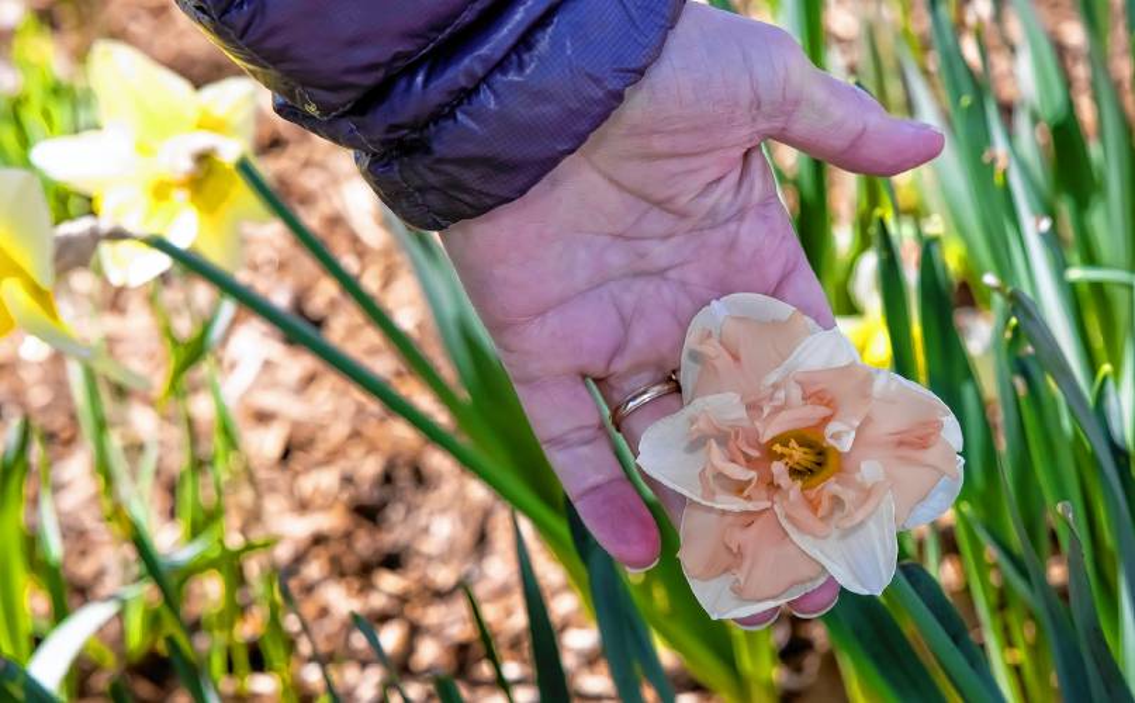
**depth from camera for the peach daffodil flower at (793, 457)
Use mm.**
532 millimeters

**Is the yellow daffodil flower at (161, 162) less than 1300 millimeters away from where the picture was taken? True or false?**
true

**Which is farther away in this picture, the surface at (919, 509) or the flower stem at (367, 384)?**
the flower stem at (367, 384)

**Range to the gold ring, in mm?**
583 millimeters

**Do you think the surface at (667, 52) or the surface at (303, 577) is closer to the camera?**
the surface at (667, 52)

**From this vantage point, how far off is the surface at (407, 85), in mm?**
552 millimeters

